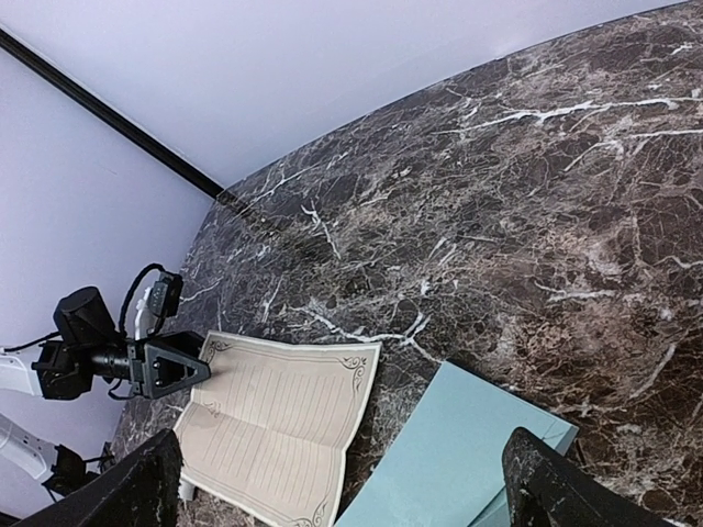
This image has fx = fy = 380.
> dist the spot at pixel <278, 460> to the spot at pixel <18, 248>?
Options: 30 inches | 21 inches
30 inches
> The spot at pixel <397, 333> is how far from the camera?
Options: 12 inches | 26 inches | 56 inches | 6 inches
12 inches
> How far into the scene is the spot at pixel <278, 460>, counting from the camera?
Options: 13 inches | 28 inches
13 inches
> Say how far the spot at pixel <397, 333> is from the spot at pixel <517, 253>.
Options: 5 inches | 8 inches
5 inches
